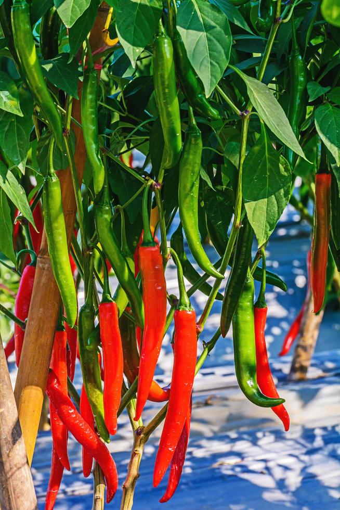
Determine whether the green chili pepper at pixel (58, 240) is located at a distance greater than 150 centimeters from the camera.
No
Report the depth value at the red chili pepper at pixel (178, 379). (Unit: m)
It's 0.699 meters away.
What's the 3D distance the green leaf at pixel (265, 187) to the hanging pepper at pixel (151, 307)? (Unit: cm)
Looks like 12.7 centimeters.
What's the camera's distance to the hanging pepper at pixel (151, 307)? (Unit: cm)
It's about 67.3 centimeters away.
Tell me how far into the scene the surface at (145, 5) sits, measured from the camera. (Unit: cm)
It's roughly 58.5 centimeters from the lens.
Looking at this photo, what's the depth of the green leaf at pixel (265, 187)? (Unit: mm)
About 645 millimeters.
